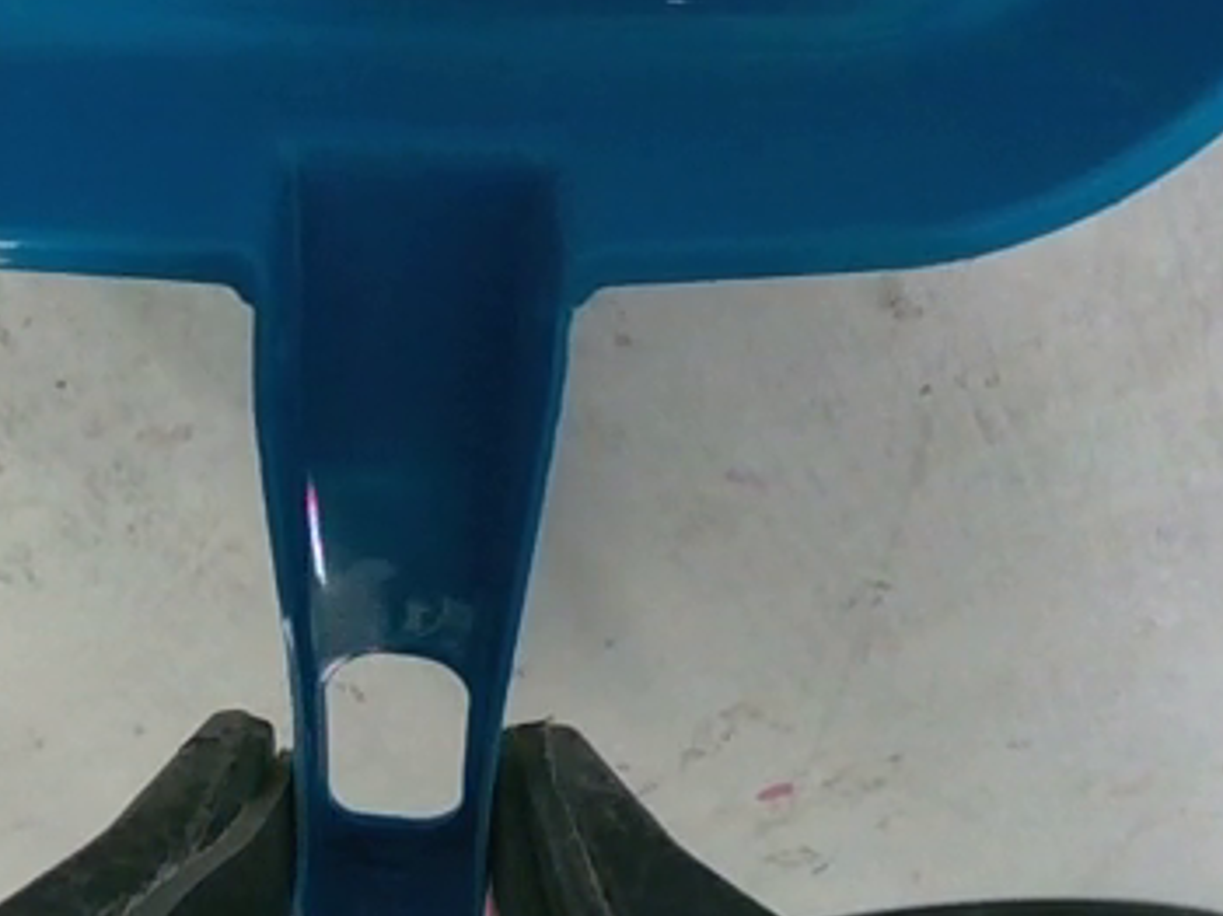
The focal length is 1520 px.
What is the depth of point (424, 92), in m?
0.108
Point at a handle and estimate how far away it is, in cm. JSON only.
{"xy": [414, 309], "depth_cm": 10.7}
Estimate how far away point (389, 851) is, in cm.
13.7
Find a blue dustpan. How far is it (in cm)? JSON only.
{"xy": [403, 19], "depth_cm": 11.3}
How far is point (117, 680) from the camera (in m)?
0.192
